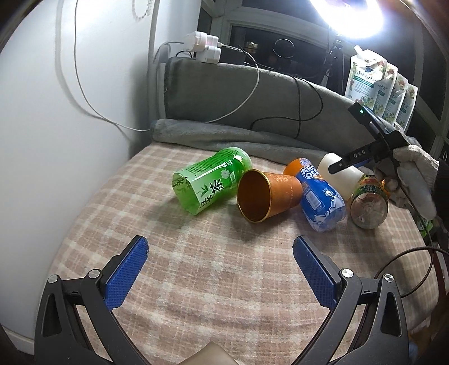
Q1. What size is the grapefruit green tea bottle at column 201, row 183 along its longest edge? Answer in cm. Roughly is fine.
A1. I make the grapefruit green tea bottle at column 201, row 183 about 12cm.

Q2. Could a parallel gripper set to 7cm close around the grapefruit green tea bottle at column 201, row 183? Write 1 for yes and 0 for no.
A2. 1

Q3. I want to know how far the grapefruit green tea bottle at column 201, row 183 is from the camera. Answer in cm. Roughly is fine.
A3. I'd say 21cm.

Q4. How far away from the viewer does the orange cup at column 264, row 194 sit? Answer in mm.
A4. That's 259mm.

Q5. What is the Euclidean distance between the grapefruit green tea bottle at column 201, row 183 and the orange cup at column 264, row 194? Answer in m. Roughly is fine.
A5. Around 0.10m.

